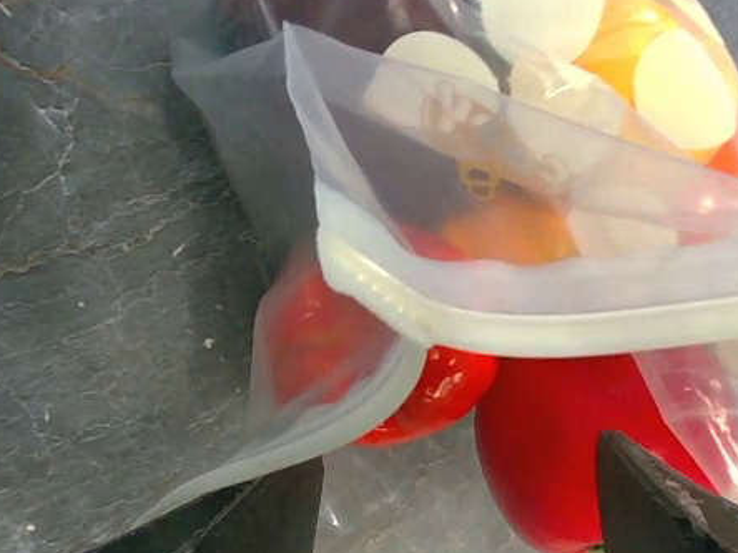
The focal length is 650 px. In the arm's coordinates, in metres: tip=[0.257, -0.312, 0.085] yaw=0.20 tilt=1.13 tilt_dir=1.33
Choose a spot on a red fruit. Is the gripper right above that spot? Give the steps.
Red fruit: pixel (542, 417)
Where the gripper would land: (298, 438)
Gap right in the picture ≈ 0.032 m
Gap up in the picture ≈ 0.006 m
Picture right, in the arm's axes = (cos(yaw), sin(yaw)) = (cos(0.20), sin(0.20)) = (0.980, 0.199)
Picture up, in the arm's axes = (-sin(yaw), cos(yaw)) = (-0.199, 0.980)
Move = gap right × picture right + gap up × picture up = 0.032 × (0.980, 0.199) + 0.006 × (-0.199, 0.980) = (0.030, 0.012) m
Goal = tip + move = (0.257, -0.312) + (0.030, 0.012) = (0.287, -0.300) m
Distance to move = √(0.030² + 0.012²) = 0.032 m
Lined up (within 0.02 m)? 0.032 ≥ 0.02, so no
